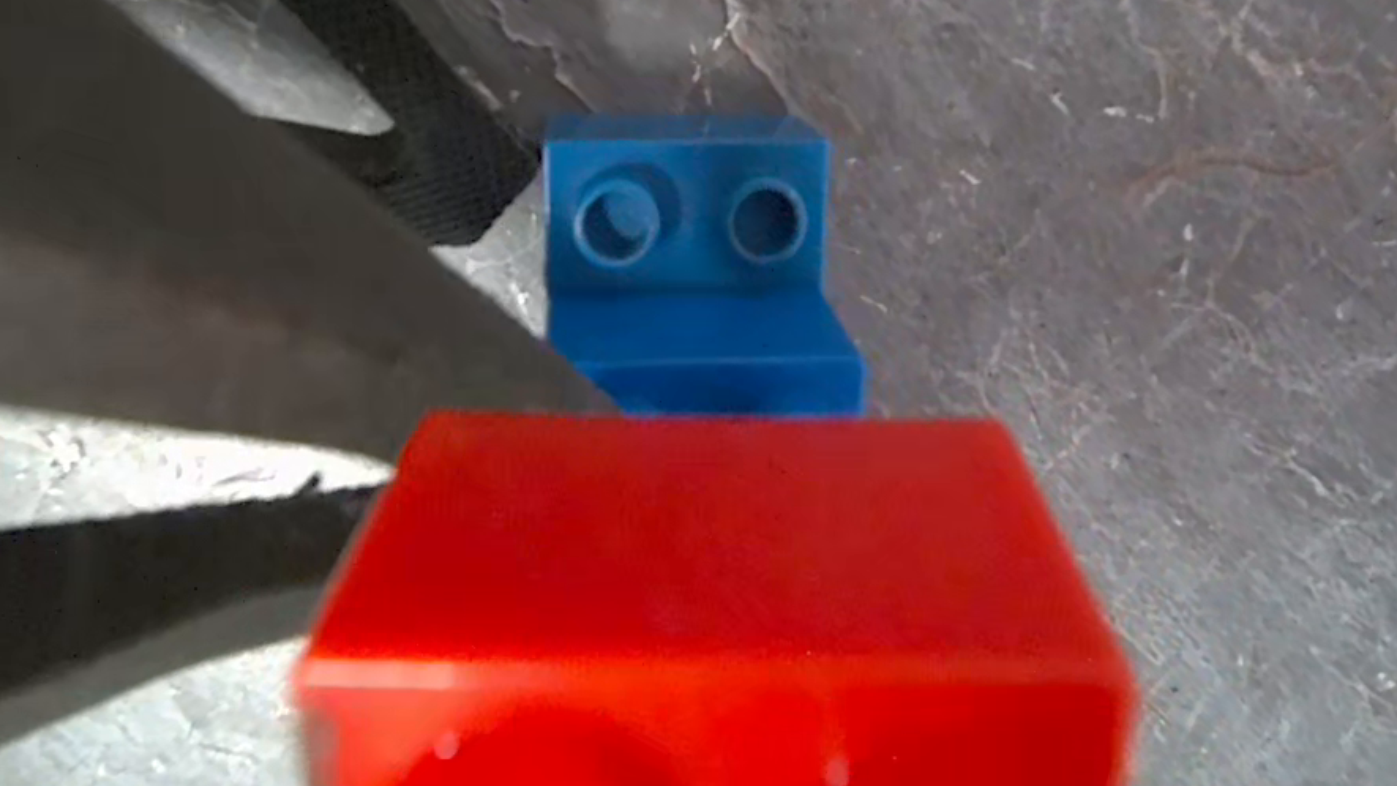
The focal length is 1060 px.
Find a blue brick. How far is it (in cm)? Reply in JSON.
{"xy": [698, 258], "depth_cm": 12.4}
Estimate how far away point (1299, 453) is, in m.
0.155
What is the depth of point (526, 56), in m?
0.131
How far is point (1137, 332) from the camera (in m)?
0.148
